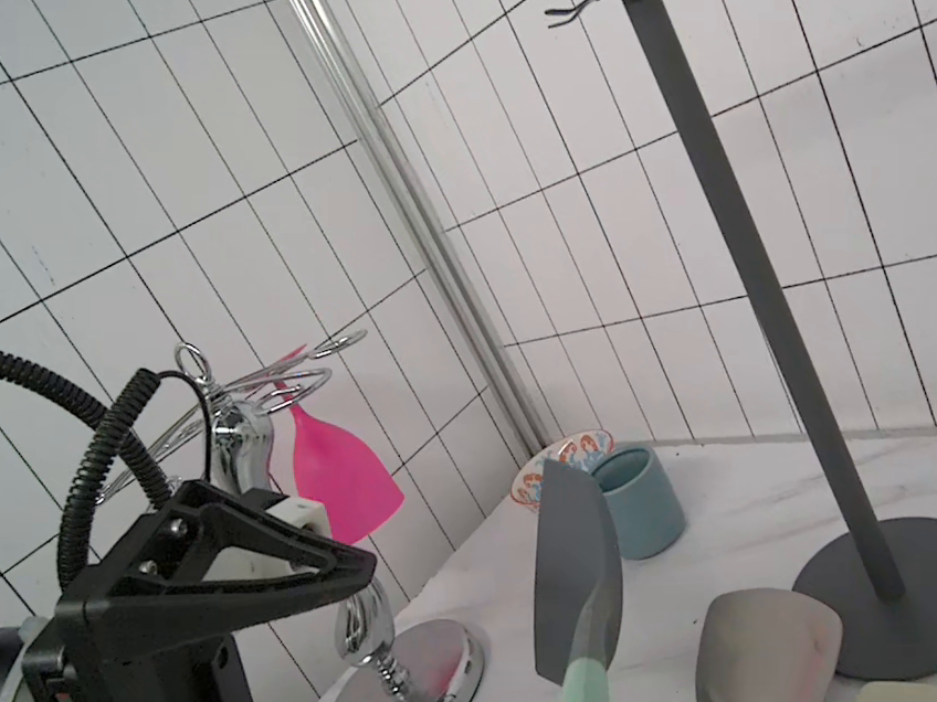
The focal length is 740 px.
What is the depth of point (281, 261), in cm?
81.6
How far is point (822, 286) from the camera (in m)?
0.658
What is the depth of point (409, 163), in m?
0.916
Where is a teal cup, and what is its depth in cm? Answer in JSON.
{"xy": [631, 472], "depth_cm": 69.7}
